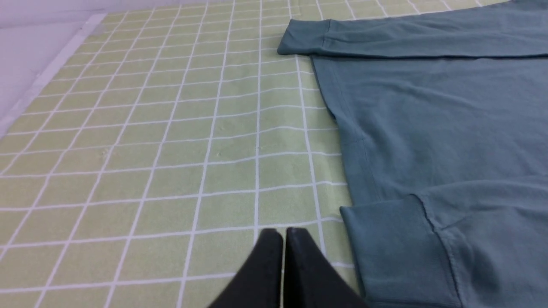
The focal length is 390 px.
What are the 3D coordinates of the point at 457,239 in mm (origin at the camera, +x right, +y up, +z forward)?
(126, -59, 265)

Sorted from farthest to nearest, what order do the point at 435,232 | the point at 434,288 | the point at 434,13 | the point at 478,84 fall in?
the point at 434,13 → the point at 478,84 → the point at 435,232 → the point at 434,288

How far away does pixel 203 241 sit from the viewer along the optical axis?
0.29 metres

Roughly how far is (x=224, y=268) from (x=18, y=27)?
0.68 m

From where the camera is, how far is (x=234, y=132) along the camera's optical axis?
390mm

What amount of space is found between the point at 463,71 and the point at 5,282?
0.47 m

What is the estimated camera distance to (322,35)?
0.53 m

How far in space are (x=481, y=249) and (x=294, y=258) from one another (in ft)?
0.70

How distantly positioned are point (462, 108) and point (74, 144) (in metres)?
0.39

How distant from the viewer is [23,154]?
39.3cm

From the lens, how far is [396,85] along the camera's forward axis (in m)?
0.42

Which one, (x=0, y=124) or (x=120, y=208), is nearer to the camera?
(x=120, y=208)

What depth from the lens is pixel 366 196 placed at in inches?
11.92

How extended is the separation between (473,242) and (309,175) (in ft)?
0.43

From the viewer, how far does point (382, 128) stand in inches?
14.48

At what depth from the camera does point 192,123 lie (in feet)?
1.34

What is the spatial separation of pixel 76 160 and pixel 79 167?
0.043 ft

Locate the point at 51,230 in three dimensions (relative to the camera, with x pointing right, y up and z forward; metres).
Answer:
(-0.176, -0.061, 0.309)

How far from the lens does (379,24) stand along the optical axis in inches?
21.59

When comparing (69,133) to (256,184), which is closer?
(256,184)

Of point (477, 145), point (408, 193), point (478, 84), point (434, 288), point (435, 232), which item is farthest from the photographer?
point (478, 84)

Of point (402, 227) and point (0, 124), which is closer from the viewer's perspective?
point (402, 227)

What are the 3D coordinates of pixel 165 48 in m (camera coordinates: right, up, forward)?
(-0.158, 0.153, 0.570)
